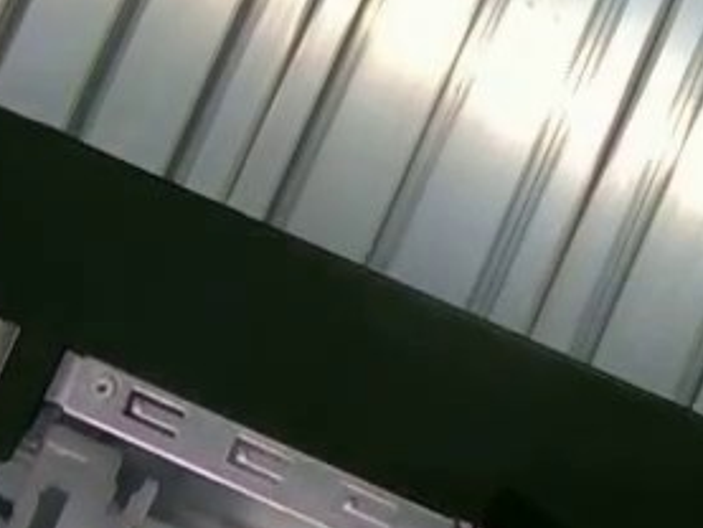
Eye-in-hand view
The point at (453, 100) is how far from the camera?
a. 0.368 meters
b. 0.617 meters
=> a.
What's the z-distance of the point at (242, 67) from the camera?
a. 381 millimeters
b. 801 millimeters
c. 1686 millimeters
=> a.
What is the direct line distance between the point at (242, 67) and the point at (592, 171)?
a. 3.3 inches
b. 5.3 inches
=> b.
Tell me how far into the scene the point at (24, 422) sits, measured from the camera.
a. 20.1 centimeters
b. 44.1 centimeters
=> a.
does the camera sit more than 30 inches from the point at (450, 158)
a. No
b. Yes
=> a.
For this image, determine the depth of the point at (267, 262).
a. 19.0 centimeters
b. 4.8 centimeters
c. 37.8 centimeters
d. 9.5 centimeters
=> a.
